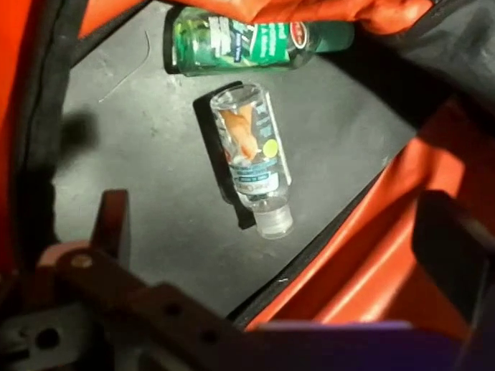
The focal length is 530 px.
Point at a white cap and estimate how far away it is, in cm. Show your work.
Location: (273, 221)
Endpoints: (258, 227), (292, 219)
Apparent span = √((292 - 258)² + (227 - 219)²) = 35 px
Actual span ≈ 2.2 cm
Depth = focal length × actual span / apparent span = 530 × 2.2 / 35 = 33.3 cm
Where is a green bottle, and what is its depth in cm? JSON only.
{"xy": [216, 45], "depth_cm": 29.1}
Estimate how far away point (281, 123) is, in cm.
35.0
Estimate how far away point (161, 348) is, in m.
0.084
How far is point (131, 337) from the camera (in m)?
0.090
